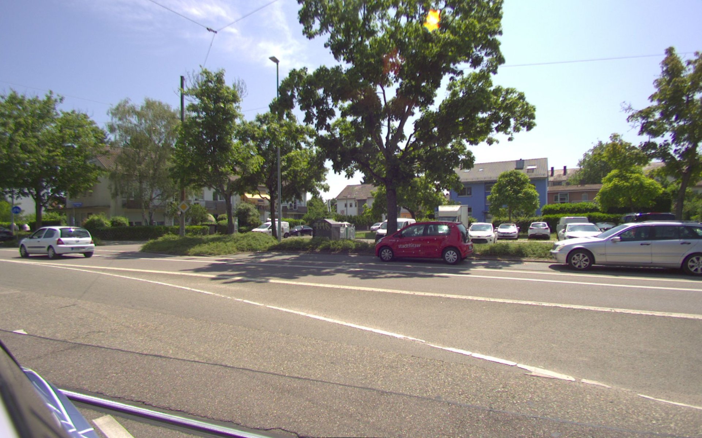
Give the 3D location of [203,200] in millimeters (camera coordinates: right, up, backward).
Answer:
(-17883, 2068, -46030)

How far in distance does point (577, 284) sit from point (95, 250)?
1775 centimetres

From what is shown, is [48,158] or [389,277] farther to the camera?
[48,158]

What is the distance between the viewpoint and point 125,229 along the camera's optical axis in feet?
108

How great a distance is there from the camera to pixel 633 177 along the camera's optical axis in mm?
31145

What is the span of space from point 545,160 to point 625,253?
46.6m

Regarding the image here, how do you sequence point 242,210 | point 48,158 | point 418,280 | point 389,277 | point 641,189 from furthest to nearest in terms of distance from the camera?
point 242,210
point 641,189
point 48,158
point 389,277
point 418,280

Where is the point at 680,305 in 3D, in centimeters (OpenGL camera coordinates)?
(581, -148, -632)

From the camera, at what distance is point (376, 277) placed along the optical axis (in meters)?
10.1

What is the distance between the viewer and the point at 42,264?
14130 mm

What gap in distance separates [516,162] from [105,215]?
50.8 meters

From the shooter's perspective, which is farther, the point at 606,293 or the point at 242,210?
the point at 242,210

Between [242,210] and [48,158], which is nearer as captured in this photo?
[48,158]

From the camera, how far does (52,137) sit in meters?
28.9

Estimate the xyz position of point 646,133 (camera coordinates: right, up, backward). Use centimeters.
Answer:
(1056, 288, -1280)

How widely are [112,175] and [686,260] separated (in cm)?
3758

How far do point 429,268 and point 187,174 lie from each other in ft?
49.1

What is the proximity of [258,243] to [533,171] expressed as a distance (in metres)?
42.3

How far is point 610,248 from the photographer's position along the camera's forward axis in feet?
34.4

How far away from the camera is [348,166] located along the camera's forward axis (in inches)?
635

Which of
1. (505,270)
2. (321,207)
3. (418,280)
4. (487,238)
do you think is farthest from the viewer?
(321,207)

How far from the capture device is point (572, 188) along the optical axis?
6996 cm

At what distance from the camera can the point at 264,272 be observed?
37.4 feet
